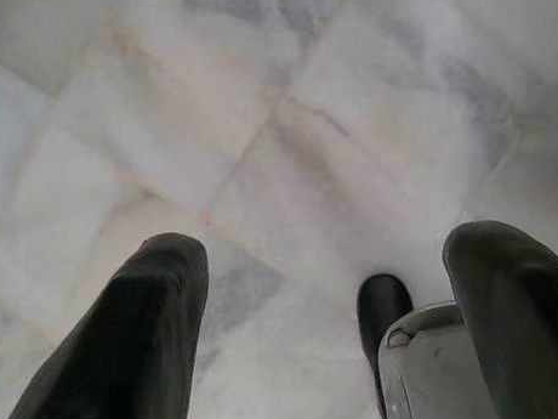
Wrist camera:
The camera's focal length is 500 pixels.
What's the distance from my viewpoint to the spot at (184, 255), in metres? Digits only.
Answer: 0.087
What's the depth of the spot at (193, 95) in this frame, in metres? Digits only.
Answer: 0.669
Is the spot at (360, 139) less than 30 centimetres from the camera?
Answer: no
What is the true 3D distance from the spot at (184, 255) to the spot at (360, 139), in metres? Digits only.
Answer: 0.569
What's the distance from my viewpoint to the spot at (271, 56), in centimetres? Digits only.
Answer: 65.6
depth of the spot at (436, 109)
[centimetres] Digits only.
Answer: 62.3
